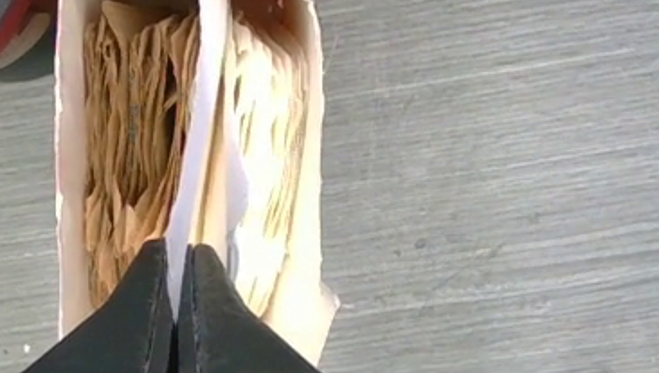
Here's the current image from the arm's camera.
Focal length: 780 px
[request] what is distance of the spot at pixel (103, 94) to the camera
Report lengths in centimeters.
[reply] 16.4
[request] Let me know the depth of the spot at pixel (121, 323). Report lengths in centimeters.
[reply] 9.7
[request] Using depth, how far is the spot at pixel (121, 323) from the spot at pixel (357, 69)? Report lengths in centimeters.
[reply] 21.7
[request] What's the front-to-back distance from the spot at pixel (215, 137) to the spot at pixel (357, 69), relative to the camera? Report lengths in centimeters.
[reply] 14.6
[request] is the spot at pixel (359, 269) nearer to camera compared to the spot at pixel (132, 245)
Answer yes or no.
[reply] no
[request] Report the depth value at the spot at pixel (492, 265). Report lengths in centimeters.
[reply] 33.1
